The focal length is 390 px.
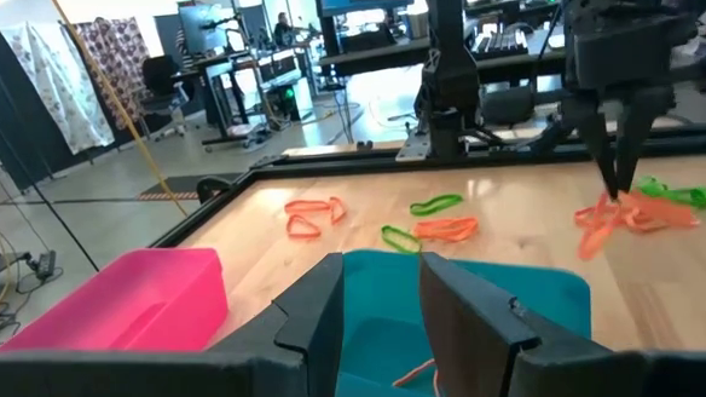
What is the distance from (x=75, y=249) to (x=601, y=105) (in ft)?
10.719

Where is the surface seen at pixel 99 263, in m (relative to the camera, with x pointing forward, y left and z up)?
(2.450, 1.623, -0.414)

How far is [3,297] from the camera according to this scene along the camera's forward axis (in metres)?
2.261

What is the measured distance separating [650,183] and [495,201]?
0.173m

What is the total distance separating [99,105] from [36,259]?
118.45 inches

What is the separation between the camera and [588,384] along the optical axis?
0.140 feet

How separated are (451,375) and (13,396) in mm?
73

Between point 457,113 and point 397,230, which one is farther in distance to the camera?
point 457,113

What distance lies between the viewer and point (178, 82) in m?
4.641

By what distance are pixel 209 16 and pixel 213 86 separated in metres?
0.721

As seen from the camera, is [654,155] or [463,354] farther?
[654,155]

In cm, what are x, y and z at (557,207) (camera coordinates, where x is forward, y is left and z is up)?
(47.1, -24.5, -1.1)

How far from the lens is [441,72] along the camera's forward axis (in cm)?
56.4

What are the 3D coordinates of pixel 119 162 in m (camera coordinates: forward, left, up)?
(4.898, 2.970, 0.453)

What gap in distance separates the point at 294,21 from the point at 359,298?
4.978 m

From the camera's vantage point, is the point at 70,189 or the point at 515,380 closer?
the point at 515,380

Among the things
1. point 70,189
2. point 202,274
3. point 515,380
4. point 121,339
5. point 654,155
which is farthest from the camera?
point 70,189

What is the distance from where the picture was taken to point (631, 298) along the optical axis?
1.055 feet

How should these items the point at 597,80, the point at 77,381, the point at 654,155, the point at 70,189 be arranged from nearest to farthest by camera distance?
the point at 77,381 → the point at 597,80 → the point at 654,155 → the point at 70,189

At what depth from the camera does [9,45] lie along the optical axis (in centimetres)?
414.6

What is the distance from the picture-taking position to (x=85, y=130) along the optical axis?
4.734 m

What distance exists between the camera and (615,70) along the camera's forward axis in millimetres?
258

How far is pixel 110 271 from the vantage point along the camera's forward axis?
39.9cm
